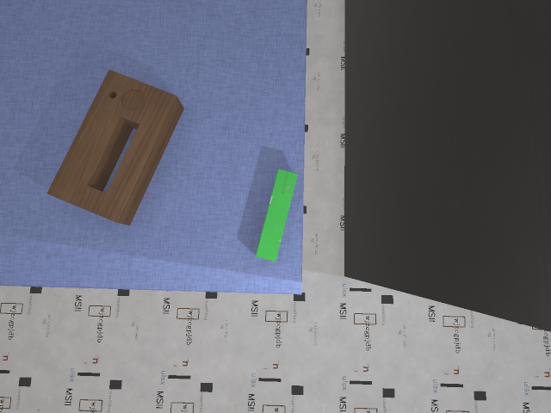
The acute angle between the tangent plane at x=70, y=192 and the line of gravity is 90 deg.
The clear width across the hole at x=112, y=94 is 12 mm.
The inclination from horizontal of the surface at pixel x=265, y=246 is 0 deg.
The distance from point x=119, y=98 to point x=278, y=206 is 286 mm.
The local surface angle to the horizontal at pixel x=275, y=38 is 0 deg.
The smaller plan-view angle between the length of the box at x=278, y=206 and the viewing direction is 14 deg.
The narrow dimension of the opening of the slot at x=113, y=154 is 30 mm.
